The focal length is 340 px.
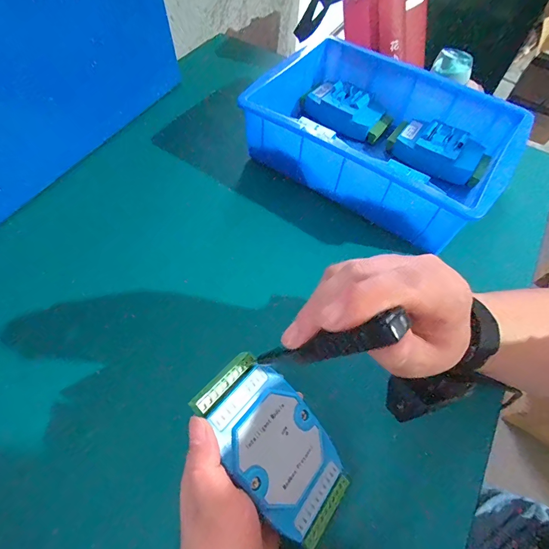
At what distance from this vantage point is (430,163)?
43.4 cm

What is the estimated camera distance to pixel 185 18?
0.580 metres

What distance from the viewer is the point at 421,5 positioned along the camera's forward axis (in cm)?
65.0

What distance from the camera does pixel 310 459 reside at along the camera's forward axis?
0.235m

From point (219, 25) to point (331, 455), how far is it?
756mm

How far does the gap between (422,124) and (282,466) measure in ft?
1.449

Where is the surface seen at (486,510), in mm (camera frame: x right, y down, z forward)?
(262, 292, 417)

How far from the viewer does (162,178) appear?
44.5 centimetres

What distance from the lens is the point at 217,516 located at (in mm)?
186

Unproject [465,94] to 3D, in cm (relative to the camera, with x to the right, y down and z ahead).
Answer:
(23.6, -22.2, 41.6)

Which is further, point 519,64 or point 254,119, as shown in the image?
point 519,64

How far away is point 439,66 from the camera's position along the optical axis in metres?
0.608

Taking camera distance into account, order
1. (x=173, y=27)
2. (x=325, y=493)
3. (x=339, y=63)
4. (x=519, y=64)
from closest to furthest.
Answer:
1. (x=325, y=493)
2. (x=339, y=63)
3. (x=173, y=27)
4. (x=519, y=64)

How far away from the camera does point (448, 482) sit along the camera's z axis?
0.262m

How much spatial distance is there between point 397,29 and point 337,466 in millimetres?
574

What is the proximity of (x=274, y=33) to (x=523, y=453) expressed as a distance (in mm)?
1344

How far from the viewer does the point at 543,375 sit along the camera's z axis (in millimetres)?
301

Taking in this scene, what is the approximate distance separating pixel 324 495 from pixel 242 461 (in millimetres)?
71

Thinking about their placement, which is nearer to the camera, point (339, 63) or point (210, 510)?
point (210, 510)

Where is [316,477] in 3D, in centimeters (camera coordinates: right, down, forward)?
(2.9, 14.2, 23.5)

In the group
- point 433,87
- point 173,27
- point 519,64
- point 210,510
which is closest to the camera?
point 210,510

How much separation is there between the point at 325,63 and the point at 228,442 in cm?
49.4

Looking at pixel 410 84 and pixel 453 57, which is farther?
pixel 453 57
